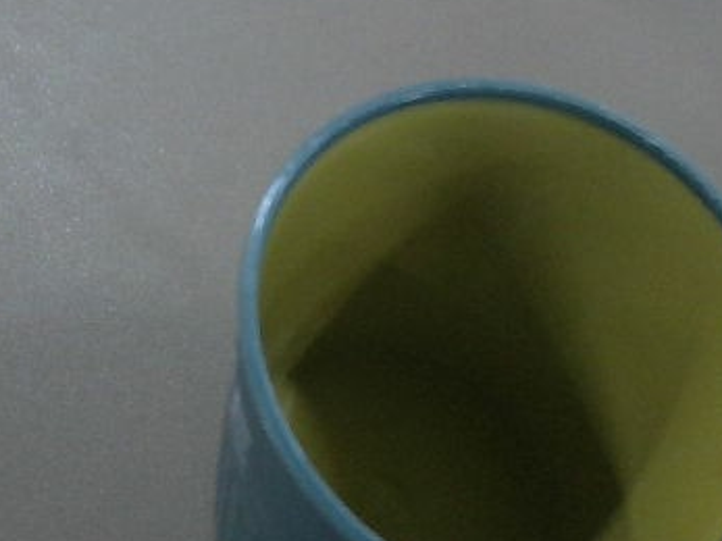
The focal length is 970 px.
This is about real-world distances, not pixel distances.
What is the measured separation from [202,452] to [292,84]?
0.360ft

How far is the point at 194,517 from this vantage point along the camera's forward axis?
0.206m

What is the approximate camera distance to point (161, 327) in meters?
0.226

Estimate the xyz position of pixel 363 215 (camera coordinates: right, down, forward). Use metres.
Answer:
(0.000, -0.010, 0.171)

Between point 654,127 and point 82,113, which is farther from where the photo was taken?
point 654,127

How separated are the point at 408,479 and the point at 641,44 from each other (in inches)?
6.75

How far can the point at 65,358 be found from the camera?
0.714ft

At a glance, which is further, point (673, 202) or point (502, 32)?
point (502, 32)

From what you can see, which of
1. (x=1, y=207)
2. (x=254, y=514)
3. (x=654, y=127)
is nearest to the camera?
(x=254, y=514)

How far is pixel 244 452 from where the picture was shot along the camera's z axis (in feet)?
0.472

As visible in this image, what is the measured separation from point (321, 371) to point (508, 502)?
0.050 metres

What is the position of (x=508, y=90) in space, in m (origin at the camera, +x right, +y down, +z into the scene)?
(0.023, -0.028, 0.152)

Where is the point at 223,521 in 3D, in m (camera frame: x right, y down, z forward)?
(-0.027, 0.050, 0.193)

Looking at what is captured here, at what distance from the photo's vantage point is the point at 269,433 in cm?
12.5

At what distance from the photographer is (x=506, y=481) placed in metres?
0.213

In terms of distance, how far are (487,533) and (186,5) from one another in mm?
169

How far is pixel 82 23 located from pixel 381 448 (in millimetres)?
144

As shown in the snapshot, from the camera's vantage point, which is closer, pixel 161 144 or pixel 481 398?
pixel 481 398

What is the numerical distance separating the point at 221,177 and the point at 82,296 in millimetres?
48

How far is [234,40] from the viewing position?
27.5cm

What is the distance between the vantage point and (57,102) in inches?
9.92

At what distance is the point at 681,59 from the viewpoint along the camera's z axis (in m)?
0.308

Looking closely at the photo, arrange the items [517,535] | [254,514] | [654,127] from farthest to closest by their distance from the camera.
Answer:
[654,127]
[517,535]
[254,514]
